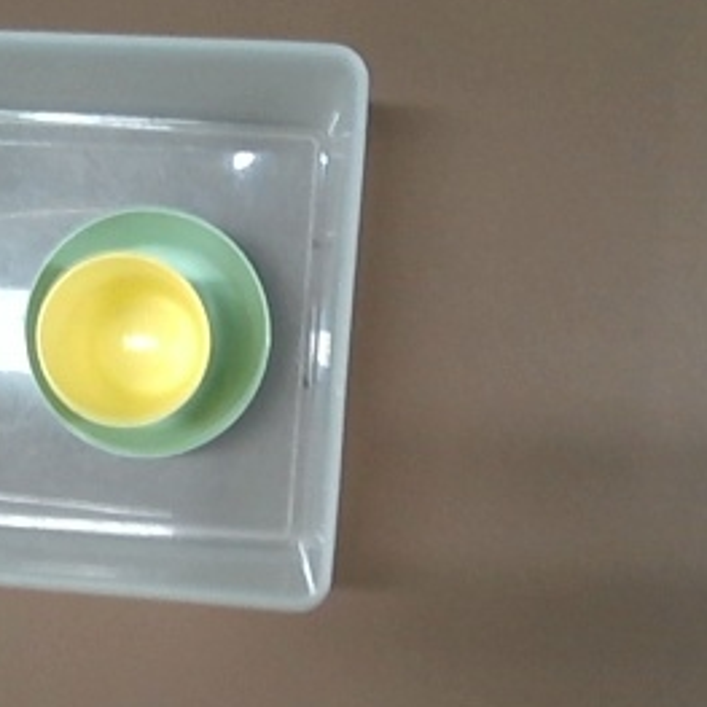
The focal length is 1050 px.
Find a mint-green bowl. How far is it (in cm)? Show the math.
Position in the image: (211, 262)
Edge pixels: (147, 208), (147, 455)
Apparent size = 455 - 208 = 247 px
Real size: about 11.8 cm
Distance = focal length * real size / apparent size = 1050 * 11.8 / 247 = 50.2 cm
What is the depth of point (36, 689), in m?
0.55
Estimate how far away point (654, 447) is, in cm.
53.0
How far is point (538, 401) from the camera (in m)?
0.53
